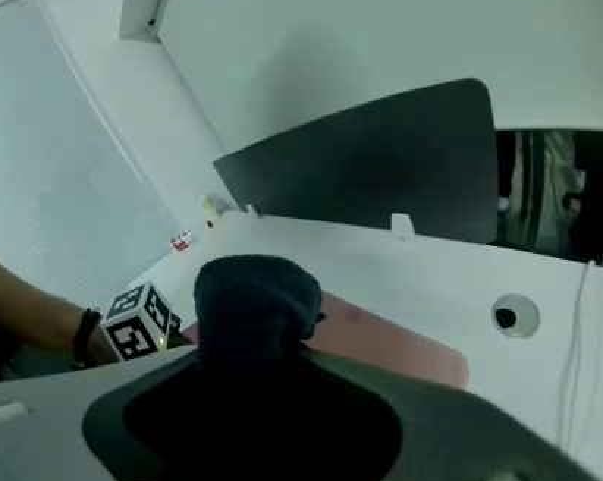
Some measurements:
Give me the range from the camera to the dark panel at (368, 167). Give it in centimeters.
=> 37.7 cm
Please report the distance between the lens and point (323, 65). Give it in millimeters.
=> 464 mm
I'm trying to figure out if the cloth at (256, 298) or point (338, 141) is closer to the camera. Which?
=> the cloth at (256, 298)
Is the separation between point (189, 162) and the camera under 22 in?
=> no
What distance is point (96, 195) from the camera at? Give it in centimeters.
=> 68.2 cm
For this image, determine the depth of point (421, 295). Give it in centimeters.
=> 31.8 cm
